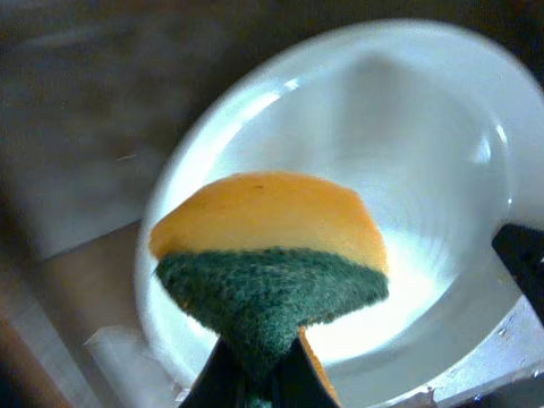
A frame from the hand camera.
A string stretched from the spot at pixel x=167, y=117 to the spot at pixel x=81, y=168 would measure 3.9 cm.
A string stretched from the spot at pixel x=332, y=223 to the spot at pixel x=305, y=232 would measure 0.7 cm.
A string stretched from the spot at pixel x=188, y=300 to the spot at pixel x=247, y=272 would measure 1.4 cm.
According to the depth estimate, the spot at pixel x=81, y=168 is 14.2 cm from the camera.
